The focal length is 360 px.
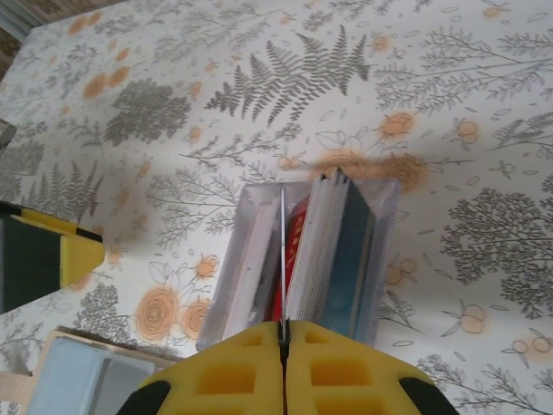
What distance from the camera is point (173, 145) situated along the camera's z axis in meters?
0.341

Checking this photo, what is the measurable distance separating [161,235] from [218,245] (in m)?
0.062

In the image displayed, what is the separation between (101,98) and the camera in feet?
1.425

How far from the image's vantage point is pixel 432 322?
0.635 feet

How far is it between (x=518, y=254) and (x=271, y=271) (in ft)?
0.439

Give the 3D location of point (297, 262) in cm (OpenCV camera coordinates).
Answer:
(0.9, 2.3, 15.1)

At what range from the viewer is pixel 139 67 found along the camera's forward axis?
1.390 ft

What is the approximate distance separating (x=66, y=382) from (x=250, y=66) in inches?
12.27

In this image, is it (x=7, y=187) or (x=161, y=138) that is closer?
(x=161, y=138)

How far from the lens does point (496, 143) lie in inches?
8.44

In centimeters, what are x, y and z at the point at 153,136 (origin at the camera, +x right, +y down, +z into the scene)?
(-12.5, -7.3, 36.1)

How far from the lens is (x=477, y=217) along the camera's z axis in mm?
204

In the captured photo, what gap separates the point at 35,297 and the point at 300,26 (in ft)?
1.004

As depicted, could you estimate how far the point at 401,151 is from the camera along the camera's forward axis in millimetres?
239

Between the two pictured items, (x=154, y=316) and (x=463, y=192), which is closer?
(x=463, y=192)

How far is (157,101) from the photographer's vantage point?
0.380 m

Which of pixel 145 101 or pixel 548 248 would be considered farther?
pixel 145 101
